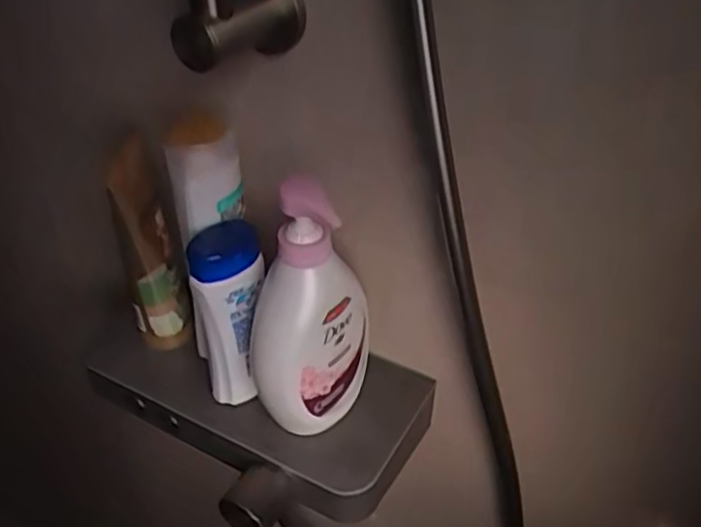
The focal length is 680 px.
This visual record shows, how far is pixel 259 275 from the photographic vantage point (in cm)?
52.6

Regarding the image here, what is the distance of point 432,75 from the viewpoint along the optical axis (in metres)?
0.40

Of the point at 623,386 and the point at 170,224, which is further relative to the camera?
the point at 170,224

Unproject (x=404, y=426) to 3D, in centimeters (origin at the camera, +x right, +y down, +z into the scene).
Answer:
(4.3, 13.0, 54.6)

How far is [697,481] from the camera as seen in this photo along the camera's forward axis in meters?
0.51

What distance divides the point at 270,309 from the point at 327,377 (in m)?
0.07

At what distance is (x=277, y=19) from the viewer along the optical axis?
0.45 meters

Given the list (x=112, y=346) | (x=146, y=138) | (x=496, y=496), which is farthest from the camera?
(x=112, y=346)

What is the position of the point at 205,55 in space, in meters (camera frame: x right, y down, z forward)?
(-0.087, -0.124, 0.409)

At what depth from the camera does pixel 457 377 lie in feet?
1.88

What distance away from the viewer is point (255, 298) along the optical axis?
20.42 inches

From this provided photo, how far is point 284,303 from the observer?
1.564 feet

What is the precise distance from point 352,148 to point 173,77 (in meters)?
0.14

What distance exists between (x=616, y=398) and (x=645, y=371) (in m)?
0.03

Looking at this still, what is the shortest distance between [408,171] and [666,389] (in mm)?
228

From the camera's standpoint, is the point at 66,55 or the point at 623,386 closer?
the point at 623,386

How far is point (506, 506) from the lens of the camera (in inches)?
25.49

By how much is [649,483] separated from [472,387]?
5.87 inches

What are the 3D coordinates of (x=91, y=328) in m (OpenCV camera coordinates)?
(-0.279, 0.070, 0.736)

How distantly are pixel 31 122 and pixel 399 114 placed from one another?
15.15 inches

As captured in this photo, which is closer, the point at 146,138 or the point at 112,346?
the point at 146,138

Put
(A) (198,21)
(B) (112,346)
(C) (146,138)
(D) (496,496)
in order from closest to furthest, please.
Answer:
1. (A) (198,21)
2. (C) (146,138)
3. (D) (496,496)
4. (B) (112,346)

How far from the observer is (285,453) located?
0.53m
